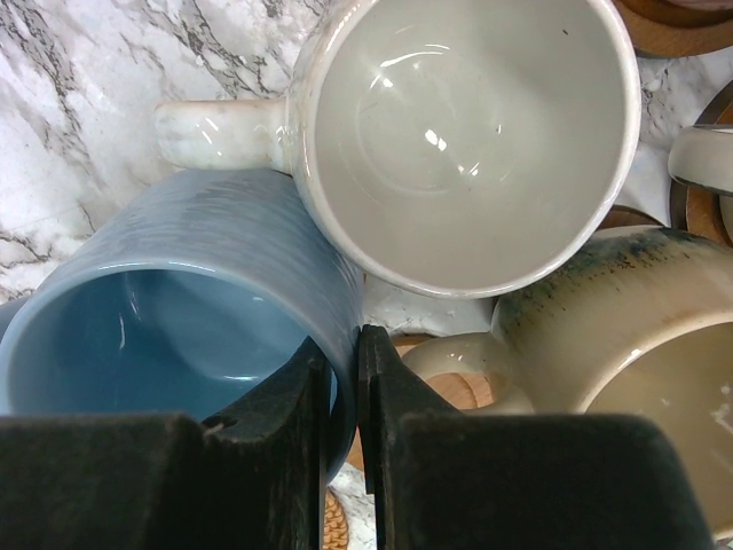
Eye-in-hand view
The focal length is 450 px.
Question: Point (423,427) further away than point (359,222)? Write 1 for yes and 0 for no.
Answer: 0

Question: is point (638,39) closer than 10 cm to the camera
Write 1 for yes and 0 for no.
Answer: 0

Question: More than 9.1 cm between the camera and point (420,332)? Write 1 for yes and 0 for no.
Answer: 1

